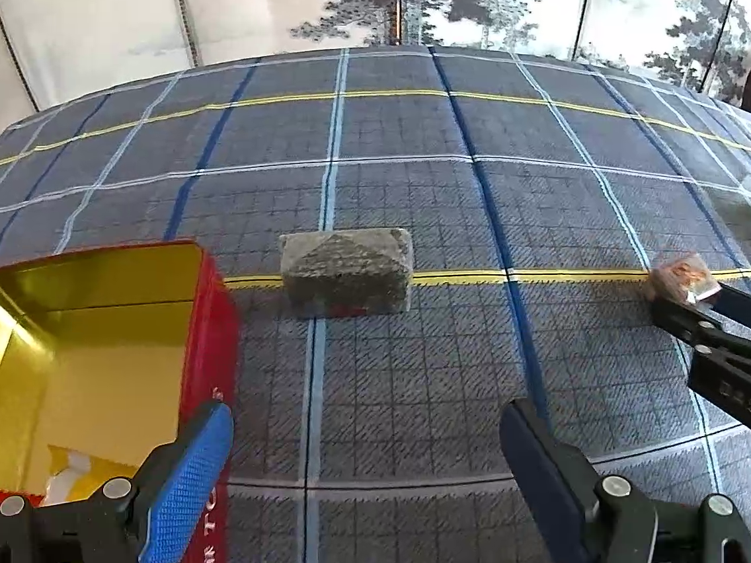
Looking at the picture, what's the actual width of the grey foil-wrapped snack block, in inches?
roughly 2.3 inches

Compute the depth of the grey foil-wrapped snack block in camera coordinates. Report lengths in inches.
roughly 7.0 inches

